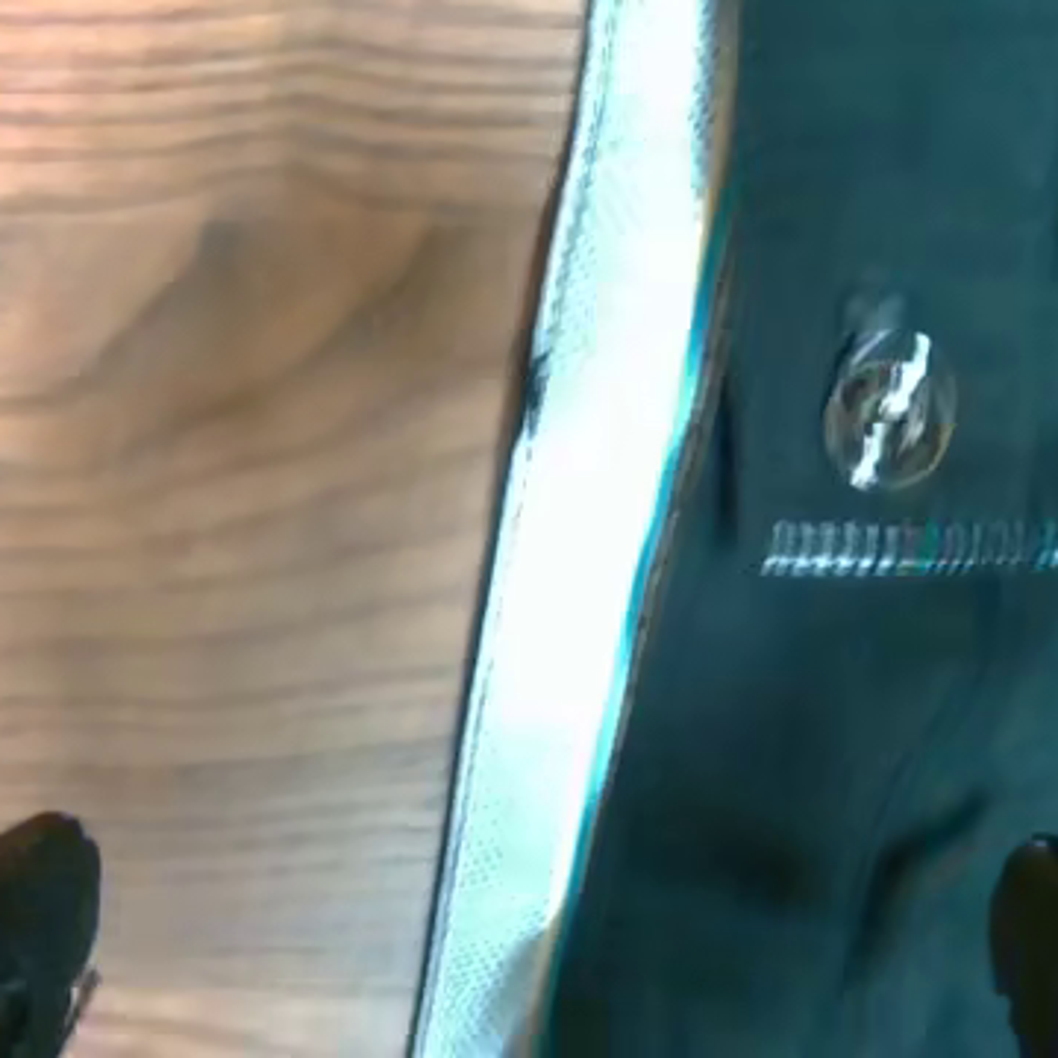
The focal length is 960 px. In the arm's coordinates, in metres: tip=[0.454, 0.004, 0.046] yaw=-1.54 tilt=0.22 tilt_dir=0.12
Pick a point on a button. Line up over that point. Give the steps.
Button: at (891, 395)
Going straight down, the gripper lands at: (555, 678)
Offset right in the image ≈ 0.047 m
Offset up in the image ≈ 0.043 m
Image right, in the arm's axes = (cos(yaw), sin(yaw)) = (cos(-1.54), sin(-1.54)) = (0.031, -1.000)
Image up, in the arm's axes = (-sin(yaw), cos(yaw)) = (1.000, 0.031)
Move = offset right · image right + offset up · image up = 0.047 · (0.031, -1.000) + 0.043 · (1.000, 0.031) = (0.044, -0.046) m
New position = tip + move = (0.454, 0.004) + (0.044, -0.046) = (0.498, -0.042) m
Distance to move = √(0.044² + (-0.046)²) = 0.064 m
Lined up before the move (within 0.02 m)? 0.064 ≥ 0.02, so no
